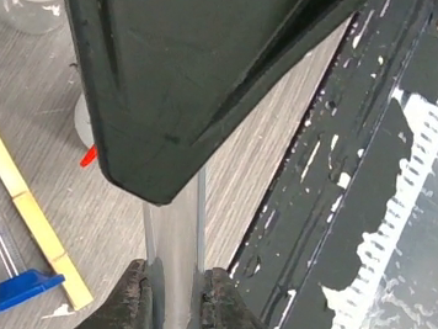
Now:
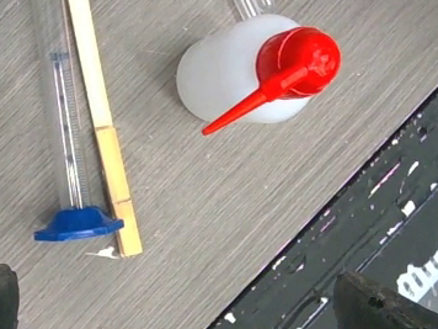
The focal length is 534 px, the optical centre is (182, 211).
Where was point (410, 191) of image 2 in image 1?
[339, 164]
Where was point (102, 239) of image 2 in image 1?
[49, 298]
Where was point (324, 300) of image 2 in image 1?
[291, 292]
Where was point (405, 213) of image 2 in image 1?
[342, 186]
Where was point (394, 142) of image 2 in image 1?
[307, 123]
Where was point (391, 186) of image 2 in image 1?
[320, 165]
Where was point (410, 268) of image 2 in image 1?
[365, 236]
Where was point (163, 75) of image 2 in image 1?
[63, 130]
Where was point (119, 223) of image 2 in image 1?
[59, 278]
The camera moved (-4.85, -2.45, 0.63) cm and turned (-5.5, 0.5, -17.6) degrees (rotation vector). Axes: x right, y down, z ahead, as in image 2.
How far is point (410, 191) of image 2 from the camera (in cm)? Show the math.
Same point in image 1: (339, 164)
Lens distortion: small
Without the rotation = (339, 164) rotated by (5.5, -0.5, 17.6) degrees = (350, 162)
Shift in x = 350 - 410 = -60 px
Pixels from centre = 350 - 182 = 168 px
Depth = (focal length × move right - pixels from centre × move ahead) / shift = (534 × (-4.85) - 168 × 0.63) / (-60) = (-2589.9 - 105.84) / (-60) = -2695.74 / (-60) = 44.9 cm
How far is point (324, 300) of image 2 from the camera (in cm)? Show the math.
Same point in image 1: (291, 292)
Lens distortion: small
Without the rotation = (291, 292) rotated by (5.5, -0.5, 17.6) degrees = (263, 269)
Shift in x = 263 - 324 = -61 px
Pixels from centre = 263 - 182 = 81 px
Depth = (focal length × move right - pixels from centre × move ahead) / shift = (534 × (-4.85) - 81 × 0.63) / (-61) = (-2589.9 - 51.03) / (-61) = -2640.93 / (-61) = 43.3 cm
